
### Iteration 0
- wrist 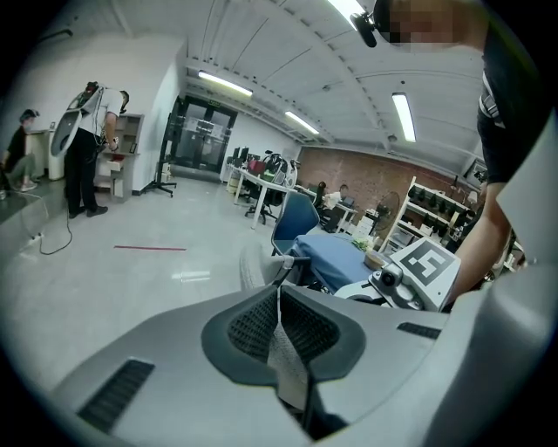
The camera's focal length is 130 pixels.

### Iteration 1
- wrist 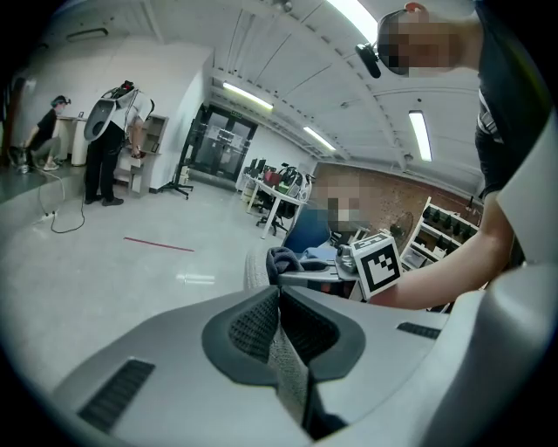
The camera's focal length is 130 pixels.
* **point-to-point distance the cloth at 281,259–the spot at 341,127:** 13.2 ft
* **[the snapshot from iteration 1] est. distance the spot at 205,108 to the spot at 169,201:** 6.1 ft
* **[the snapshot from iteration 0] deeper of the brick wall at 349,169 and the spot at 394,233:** The brick wall at 349,169
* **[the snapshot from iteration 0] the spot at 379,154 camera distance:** 9.8 ft
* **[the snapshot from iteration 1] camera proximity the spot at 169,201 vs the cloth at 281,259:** The cloth at 281,259
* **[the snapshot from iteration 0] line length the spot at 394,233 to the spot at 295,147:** 16.3 ft
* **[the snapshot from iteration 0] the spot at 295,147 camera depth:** 17.5 ft
